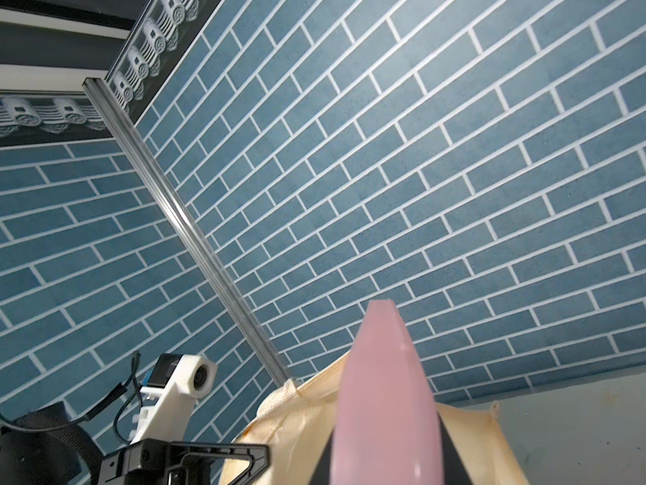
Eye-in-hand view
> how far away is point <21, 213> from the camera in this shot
666 millimetres
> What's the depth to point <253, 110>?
655 millimetres
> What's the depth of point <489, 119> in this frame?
450 millimetres
